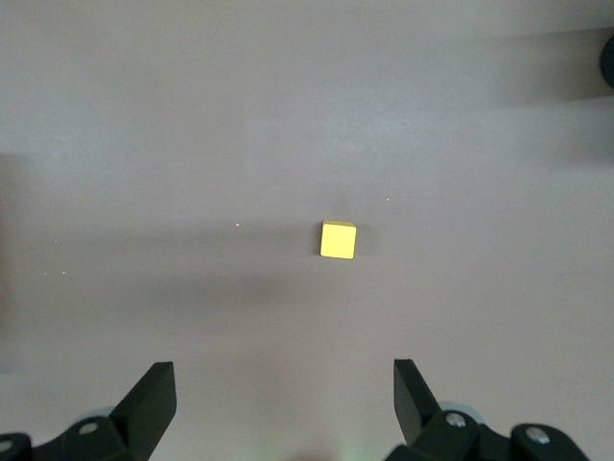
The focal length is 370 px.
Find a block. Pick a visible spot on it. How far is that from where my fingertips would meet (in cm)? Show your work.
Where the fingertips would meet: pixel (284, 367), depth ~ 16.4 cm
Block: pixel (338, 240), depth ~ 56.4 cm
Ahead = object depth - fingertip depth = 56.4 - 16.4 = 40.0 cm
Right of the fingertips ~ 5.4 cm
Down from the fingertips ~ -4.7 cm
Total distance = sqrt(ahead**2 + right**2 + down**2) = sqrt(40.0**2 + 5.4**2 + (-4.7)**2) = 40.6 cm
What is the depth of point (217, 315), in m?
0.642
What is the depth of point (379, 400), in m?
0.660
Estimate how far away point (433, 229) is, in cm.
60.3
